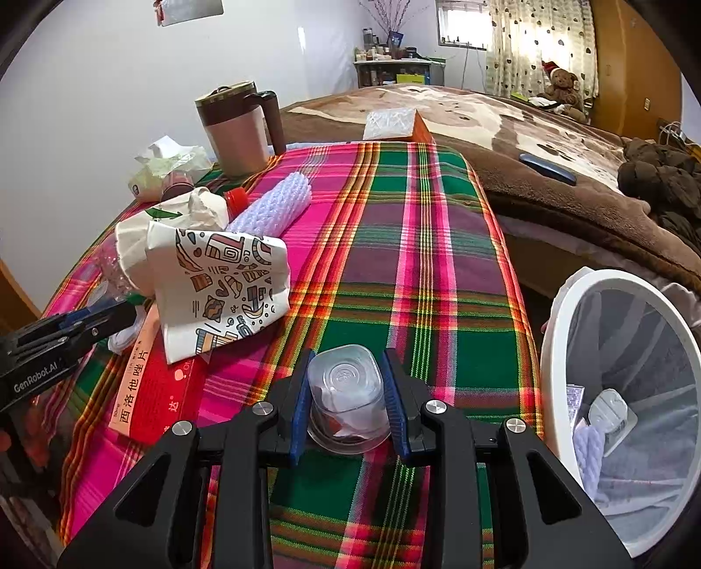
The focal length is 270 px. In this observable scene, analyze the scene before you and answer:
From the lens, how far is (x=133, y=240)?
150 mm

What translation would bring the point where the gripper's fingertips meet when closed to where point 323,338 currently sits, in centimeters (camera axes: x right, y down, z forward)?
(-1.2, -1.0, 2.3)

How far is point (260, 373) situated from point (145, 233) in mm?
131

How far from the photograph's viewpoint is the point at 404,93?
3.376 ft

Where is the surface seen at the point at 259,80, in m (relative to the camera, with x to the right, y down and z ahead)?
(-0.509, -1.282, 1.211)

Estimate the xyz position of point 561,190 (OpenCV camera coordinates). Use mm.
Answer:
(396, -183, 344)

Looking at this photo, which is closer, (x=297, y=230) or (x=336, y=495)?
(x=336, y=495)

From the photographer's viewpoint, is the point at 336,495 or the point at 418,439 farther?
the point at 336,495

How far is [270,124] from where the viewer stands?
28.2 cm

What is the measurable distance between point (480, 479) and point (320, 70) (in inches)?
89.89

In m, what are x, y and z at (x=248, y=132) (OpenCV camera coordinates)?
(-0.125, -0.209, 0.296)

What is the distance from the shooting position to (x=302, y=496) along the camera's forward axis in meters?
0.094

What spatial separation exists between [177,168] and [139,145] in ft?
3.375

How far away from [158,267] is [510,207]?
1.642 ft

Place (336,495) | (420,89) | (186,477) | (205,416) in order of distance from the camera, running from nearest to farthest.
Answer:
(186,477), (336,495), (205,416), (420,89)

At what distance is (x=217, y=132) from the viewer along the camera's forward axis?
0.282m

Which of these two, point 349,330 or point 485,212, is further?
point 485,212

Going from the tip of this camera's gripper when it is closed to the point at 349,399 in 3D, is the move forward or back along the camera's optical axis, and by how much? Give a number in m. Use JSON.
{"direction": "back", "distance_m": 0.044}

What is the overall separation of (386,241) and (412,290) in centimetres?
5.1

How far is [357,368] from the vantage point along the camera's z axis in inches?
3.57

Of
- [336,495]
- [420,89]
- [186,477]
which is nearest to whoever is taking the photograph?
[186,477]

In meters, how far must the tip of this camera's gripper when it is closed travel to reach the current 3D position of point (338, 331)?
0.028

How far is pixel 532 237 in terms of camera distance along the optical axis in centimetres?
40.1

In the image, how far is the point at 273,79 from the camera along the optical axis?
1279mm

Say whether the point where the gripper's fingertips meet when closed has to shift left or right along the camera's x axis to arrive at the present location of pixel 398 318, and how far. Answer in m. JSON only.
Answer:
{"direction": "right", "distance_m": 0.031}

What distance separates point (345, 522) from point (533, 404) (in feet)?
0.352

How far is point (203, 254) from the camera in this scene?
0.418 ft
